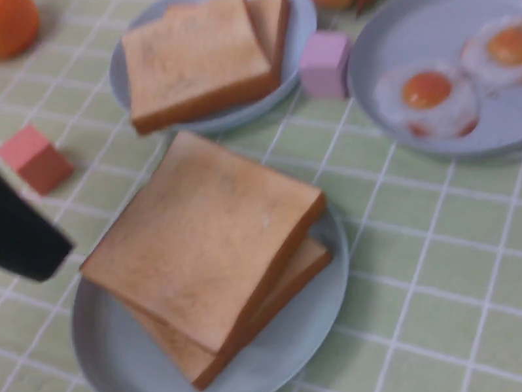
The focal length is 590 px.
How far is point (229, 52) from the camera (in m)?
0.483
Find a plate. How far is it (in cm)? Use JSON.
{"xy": [449, 8], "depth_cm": 50.8}
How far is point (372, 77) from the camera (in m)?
0.480
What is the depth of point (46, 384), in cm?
39.5
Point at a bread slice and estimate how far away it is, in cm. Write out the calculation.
Pixel: (199, 244)
Opposite edges: (151, 316), (252, 161)
Size in pixels = √((252 - 151)² + (316 - 161)²) = 185 px
Physical size ≈ 11.7 cm
Distance = focal length × physical size / size in pixels = 590 × 11.7 / 185 = 37.3 cm
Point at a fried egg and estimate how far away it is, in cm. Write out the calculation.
Pixel: (426, 97)
Opposite edges: (375, 99), (477, 99)
Size in pixels = 477 - 375 = 102 px
Physical size ≈ 7.8 cm
Distance = focal length × physical size / size in pixels = 590 × 7.8 / 102 = 45.1 cm
